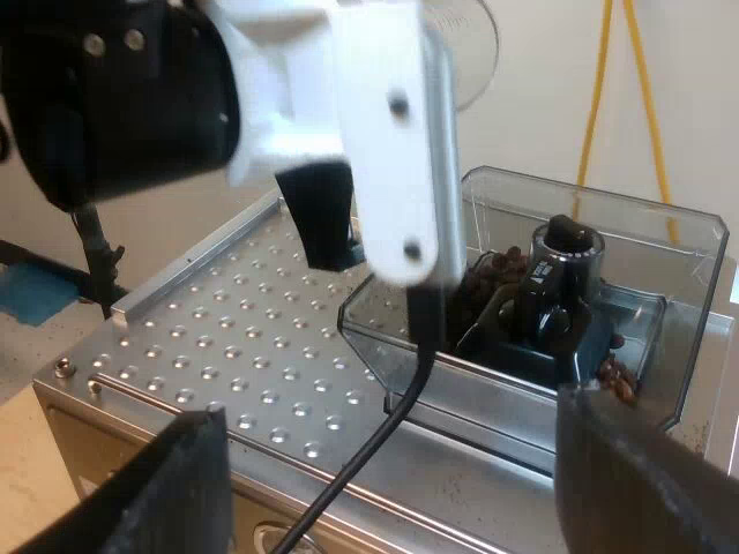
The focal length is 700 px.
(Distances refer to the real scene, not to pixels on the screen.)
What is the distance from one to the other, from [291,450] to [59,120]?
0.168 meters

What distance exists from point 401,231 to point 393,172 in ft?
0.057

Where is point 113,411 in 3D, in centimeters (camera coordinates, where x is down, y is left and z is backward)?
(5.7, 12.5, -33.4)

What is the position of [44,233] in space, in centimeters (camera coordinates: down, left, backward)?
(-17.5, 103.9, -220.3)

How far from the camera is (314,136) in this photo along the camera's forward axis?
215mm

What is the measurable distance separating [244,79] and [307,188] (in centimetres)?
7.3

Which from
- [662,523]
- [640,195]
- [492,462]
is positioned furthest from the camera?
[640,195]

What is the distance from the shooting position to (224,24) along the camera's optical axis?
8.62 inches

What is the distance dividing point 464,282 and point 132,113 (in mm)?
208

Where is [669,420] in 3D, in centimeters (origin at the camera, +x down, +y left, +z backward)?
(4.5, -10.0, -24.7)

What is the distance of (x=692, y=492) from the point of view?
0.080 m

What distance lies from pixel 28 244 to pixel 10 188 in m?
0.207

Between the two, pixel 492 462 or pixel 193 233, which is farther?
pixel 193 233

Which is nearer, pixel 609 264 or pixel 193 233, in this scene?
pixel 609 264

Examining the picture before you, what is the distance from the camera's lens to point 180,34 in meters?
0.222

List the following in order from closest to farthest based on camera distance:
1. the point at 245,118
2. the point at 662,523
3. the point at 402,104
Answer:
the point at 662,523
the point at 402,104
the point at 245,118

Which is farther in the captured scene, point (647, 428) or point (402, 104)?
point (402, 104)

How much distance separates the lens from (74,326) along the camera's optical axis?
7.111ft

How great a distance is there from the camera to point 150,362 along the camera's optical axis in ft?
1.176

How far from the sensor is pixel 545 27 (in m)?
1.019

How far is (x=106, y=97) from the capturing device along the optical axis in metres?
0.206

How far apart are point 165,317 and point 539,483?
0.712 ft

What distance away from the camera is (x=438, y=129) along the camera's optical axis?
196mm
